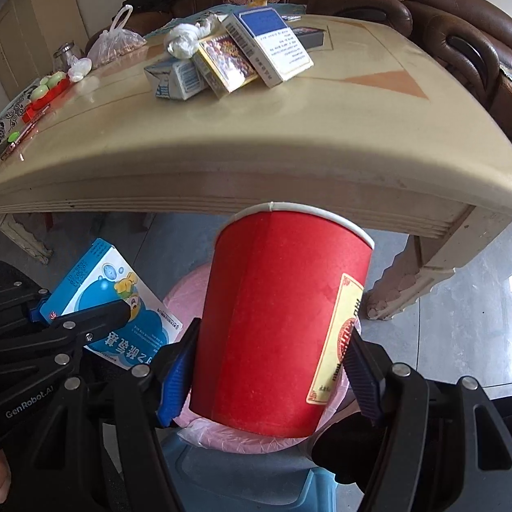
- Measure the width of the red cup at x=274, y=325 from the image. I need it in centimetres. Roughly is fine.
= 6
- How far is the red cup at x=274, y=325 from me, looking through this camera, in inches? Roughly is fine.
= 3
